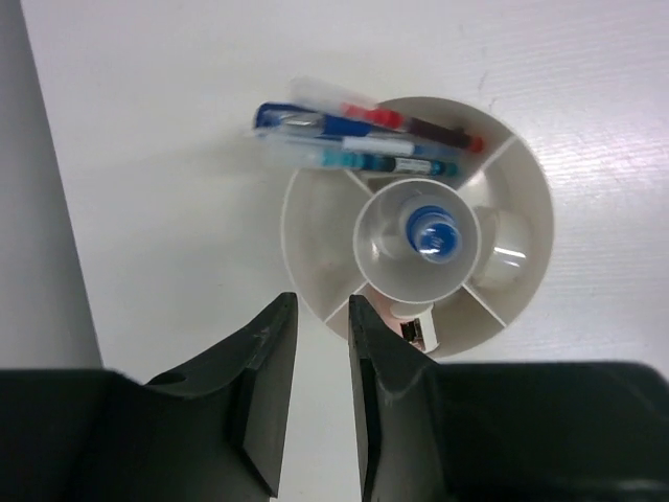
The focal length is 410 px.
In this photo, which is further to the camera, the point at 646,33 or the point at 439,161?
the point at 646,33

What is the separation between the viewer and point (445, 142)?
218mm

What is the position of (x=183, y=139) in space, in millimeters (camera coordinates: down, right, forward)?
(-93, -123, 324)

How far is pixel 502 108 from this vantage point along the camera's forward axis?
0.286m

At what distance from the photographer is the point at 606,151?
282 millimetres

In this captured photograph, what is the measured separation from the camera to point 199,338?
35.8cm

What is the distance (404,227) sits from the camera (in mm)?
197

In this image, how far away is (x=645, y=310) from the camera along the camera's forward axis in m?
0.298

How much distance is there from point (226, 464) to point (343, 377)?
0.945ft

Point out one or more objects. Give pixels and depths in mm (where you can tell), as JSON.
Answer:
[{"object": "white tub", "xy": [309, 246], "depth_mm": 252}, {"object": "pens", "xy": [361, 141], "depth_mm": 208}, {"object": "clear tape ring", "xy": [504, 250]}, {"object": "blue-capped bottle", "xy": [432, 233], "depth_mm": 179}]

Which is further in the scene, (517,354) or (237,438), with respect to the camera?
(517,354)

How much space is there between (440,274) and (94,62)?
31.7cm

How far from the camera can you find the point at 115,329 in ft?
1.210

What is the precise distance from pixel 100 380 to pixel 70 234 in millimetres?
494

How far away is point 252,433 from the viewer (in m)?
0.075

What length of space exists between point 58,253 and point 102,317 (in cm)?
11.8

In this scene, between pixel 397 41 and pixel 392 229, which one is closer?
pixel 392 229

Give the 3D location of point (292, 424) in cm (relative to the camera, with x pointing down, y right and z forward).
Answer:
(14.9, -4.0, 36.1)
